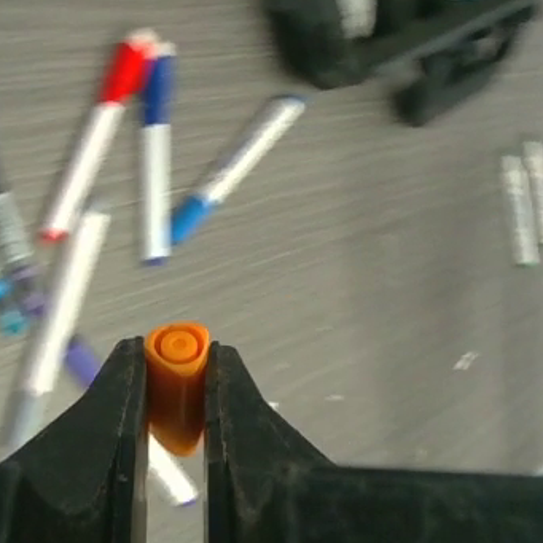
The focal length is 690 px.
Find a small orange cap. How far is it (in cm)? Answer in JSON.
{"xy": [177, 363], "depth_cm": 12.2}
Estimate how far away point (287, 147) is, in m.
0.412
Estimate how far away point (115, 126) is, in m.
0.336
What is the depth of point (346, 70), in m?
0.370
